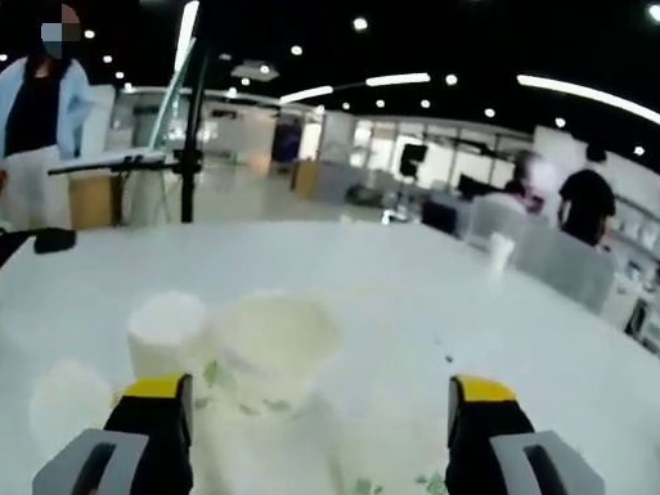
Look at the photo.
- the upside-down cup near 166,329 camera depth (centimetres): 12
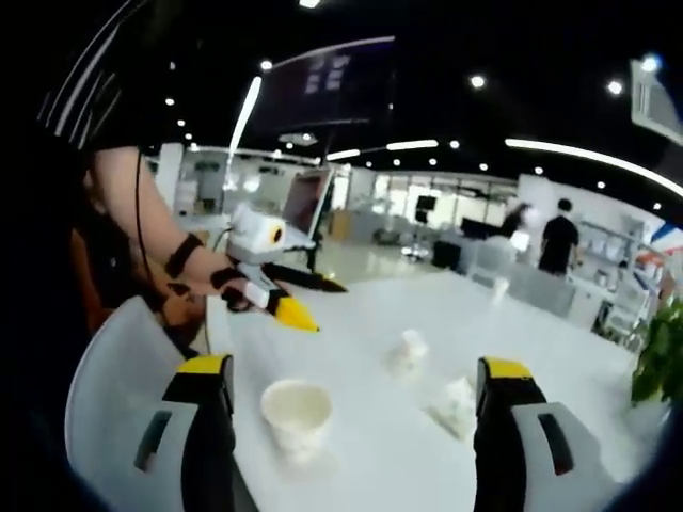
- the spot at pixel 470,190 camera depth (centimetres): 492
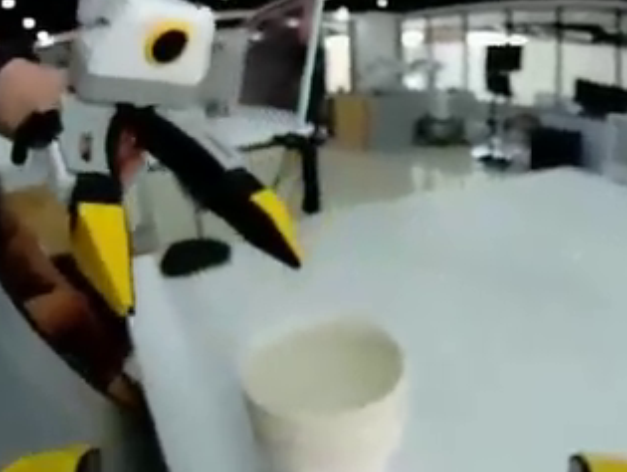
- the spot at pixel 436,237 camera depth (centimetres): 61
